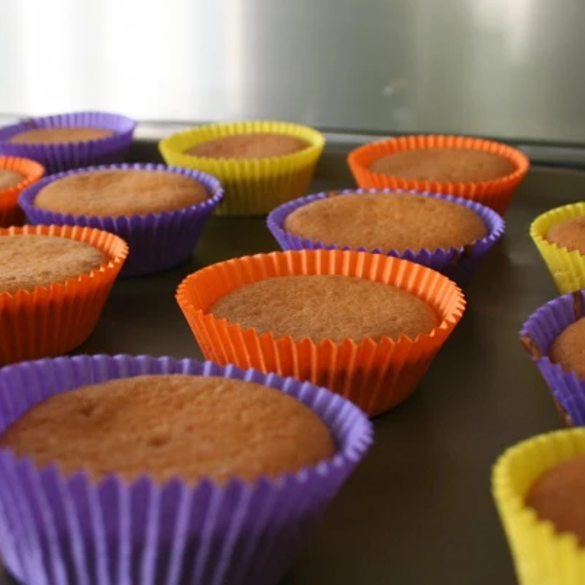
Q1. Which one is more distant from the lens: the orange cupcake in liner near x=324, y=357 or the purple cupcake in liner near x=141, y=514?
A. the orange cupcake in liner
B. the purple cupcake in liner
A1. A.

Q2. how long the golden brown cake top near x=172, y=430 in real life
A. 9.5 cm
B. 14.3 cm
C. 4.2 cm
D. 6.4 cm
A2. D.

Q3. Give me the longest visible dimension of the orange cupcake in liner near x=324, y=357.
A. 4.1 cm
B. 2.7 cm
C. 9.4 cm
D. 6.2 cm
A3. D.

